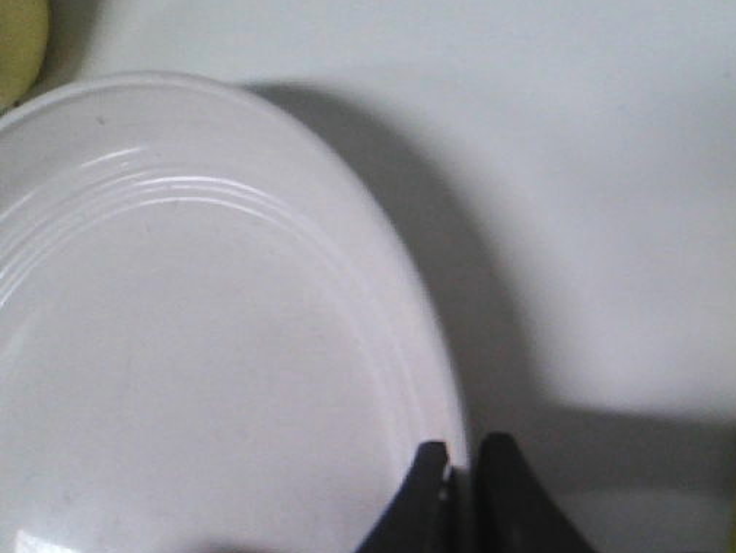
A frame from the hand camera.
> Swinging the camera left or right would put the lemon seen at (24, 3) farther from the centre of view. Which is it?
right
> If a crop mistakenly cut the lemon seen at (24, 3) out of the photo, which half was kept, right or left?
right
